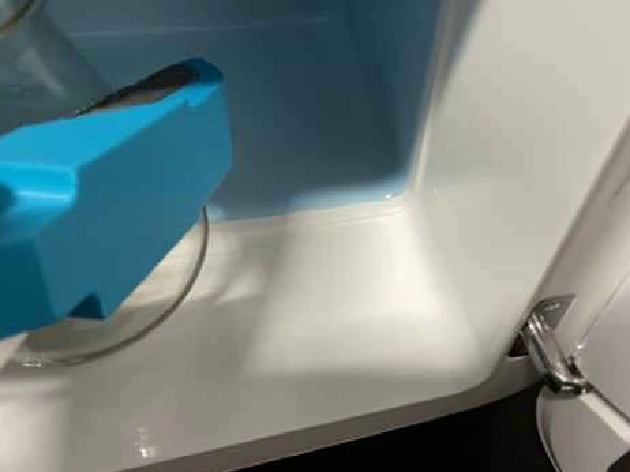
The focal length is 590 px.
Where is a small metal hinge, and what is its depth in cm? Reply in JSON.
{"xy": [559, 371], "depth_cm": 17.2}
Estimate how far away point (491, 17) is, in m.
0.16
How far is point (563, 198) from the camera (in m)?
0.14
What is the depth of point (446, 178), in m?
0.21
